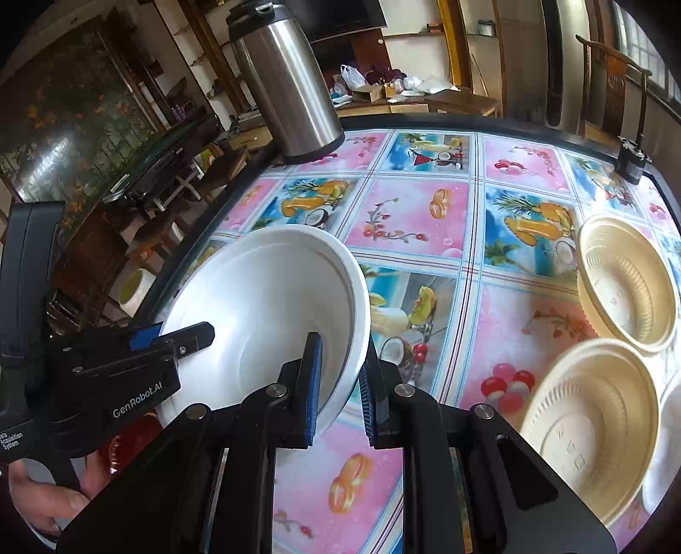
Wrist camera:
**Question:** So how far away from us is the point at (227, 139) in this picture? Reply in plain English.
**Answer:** The z-distance from the camera to the point at (227, 139) is 152.0 centimeters.

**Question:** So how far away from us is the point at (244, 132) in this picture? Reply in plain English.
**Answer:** The z-distance from the camera to the point at (244, 132) is 210.2 centimeters.

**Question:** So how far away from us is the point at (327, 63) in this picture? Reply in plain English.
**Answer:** The z-distance from the camera to the point at (327, 63) is 168.8 centimeters.

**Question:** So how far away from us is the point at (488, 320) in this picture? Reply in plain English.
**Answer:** The z-distance from the camera to the point at (488, 320) is 18.6 centimeters.

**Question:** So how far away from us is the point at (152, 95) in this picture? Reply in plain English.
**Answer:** The z-distance from the camera to the point at (152, 95) is 193.2 centimeters.

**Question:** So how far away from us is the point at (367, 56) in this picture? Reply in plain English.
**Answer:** The z-distance from the camera to the point at (367, 56) is 154.3 centimeters.

